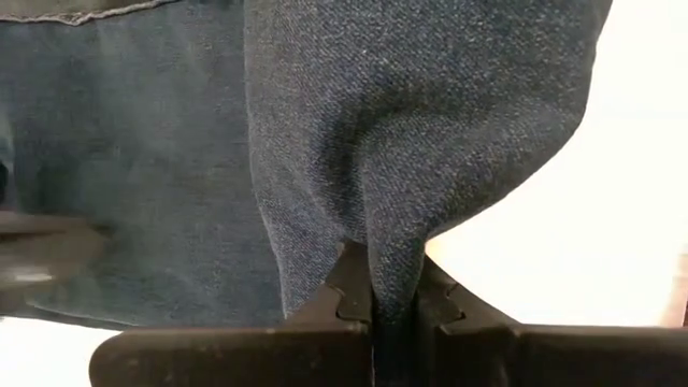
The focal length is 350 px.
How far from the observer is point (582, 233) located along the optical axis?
0.193 meters

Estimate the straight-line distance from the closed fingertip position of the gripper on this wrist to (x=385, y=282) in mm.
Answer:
31

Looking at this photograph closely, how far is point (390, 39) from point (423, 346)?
74 mm

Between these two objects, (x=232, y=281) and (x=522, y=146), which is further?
(x=232, y=281)

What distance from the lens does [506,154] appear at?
8.2cm

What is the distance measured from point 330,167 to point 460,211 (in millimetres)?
38

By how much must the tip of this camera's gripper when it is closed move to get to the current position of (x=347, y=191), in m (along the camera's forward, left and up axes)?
(-0.007, 0.010, 0.019)

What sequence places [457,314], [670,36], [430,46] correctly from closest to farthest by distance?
[457,314], [430,46], [670,36]

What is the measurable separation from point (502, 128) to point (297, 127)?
2.25 inches

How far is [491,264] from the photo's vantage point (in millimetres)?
207

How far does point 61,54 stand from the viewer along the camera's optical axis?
0.717 feet

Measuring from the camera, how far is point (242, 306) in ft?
0.657

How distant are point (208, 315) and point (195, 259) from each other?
3.4 cm

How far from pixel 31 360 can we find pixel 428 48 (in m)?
0.411

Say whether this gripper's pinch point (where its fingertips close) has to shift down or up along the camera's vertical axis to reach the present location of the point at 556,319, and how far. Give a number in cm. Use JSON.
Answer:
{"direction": "down", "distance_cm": 5.3}

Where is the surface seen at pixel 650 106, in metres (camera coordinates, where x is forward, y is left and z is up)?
(0.183, -0.163, 0.047)

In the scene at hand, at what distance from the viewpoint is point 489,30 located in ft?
0.279

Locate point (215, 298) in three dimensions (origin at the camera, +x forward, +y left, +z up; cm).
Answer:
(20.4, 7.6, -6.1)

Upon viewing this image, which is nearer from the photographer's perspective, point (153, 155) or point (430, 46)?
point (430, 46)

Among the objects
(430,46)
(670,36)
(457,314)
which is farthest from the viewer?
(670,36)

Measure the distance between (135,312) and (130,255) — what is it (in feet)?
0.117

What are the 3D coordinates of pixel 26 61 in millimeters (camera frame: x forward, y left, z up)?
(222, 205, 86)

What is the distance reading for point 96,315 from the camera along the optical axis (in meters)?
0.221

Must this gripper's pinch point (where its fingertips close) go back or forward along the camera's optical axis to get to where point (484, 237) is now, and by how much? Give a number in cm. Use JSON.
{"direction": "forward", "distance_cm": 10.0}

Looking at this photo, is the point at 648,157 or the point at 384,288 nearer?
the point at 384,288

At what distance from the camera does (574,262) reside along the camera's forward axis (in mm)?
194

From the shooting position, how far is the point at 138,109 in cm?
21.2
